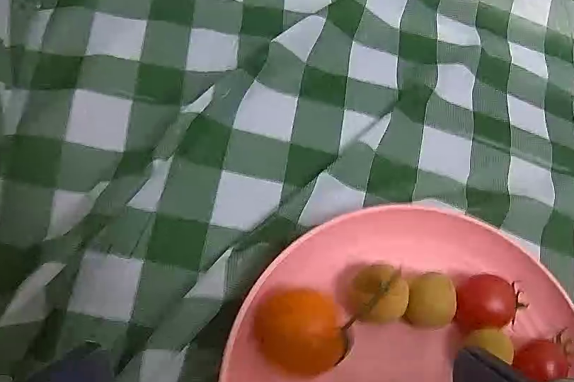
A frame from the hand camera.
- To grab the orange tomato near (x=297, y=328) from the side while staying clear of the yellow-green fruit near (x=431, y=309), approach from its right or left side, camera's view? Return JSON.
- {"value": "left"}
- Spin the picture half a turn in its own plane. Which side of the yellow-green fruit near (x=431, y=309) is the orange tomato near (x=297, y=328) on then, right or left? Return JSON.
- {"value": "right"}
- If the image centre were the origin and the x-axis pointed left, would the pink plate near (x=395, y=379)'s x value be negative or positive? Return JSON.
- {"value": "negative"}
